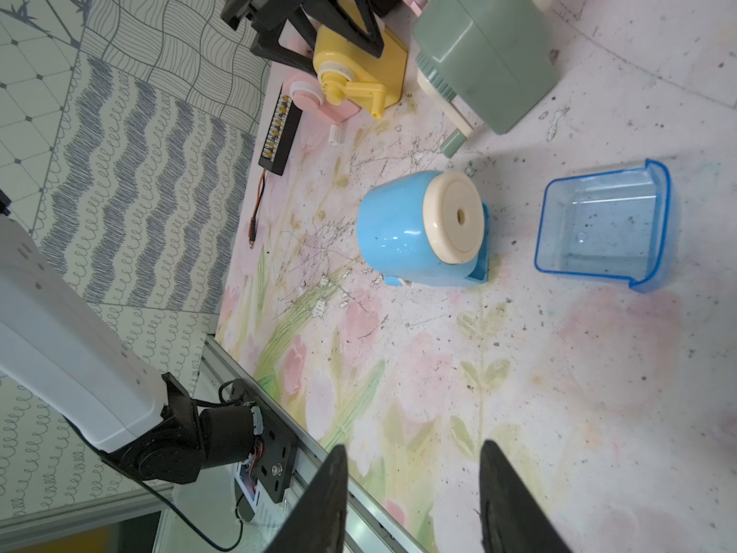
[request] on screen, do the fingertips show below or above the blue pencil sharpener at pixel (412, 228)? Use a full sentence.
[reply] In the camera image, the fingertips are below the blue pencil sharpener at pixel (412, 228).
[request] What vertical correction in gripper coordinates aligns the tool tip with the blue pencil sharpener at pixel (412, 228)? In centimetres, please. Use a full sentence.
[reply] The up/down move of the end effector in its own frame that lines it up with the blue pencil sharpener at pixel (412, 228) is 3.3 cm up.
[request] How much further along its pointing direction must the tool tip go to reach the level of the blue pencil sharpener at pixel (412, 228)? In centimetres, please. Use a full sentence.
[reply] The forward distance from the fingertips along the approach axis to the blue pencil sharpener at pixel (412, 228) is 10.4 cm.
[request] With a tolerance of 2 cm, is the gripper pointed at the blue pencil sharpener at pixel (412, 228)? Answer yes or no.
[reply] no
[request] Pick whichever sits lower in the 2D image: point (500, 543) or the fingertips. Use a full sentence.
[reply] Point (500, 543) is lower in the 2D image.
